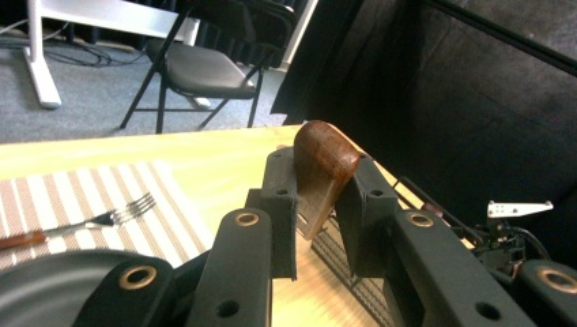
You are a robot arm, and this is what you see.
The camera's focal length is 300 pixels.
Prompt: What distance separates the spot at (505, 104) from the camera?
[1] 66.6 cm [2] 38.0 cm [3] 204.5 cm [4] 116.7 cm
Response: [4]

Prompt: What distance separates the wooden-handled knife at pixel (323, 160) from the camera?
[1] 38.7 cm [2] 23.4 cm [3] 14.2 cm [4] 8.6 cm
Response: [4]

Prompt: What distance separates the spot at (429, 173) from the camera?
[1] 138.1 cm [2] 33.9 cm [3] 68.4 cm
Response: [1]

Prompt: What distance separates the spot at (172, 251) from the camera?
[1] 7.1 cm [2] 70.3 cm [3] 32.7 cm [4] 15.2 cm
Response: [3]

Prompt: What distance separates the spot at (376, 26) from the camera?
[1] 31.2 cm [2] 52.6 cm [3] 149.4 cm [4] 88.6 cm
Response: [3]

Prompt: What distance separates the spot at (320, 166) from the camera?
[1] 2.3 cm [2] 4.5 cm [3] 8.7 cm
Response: [3]

